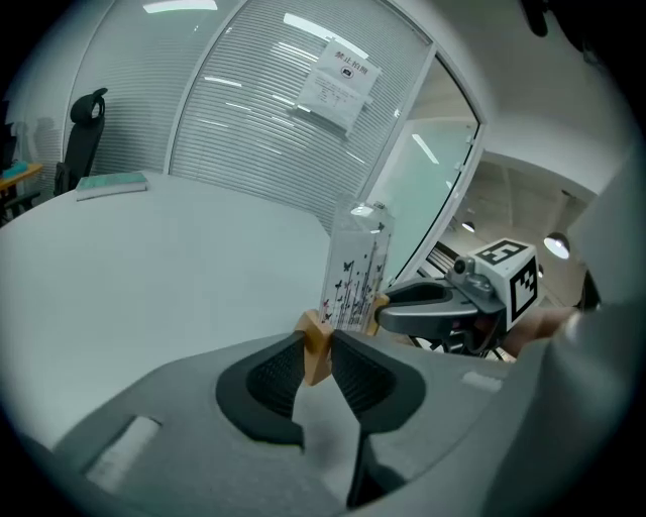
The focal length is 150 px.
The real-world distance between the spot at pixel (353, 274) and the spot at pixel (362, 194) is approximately 92.5 centimetres.
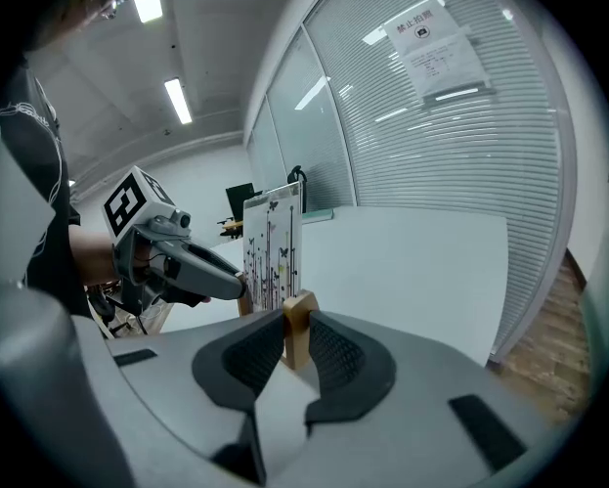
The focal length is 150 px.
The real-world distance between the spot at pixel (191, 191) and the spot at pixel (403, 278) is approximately 432.9 centimetres.
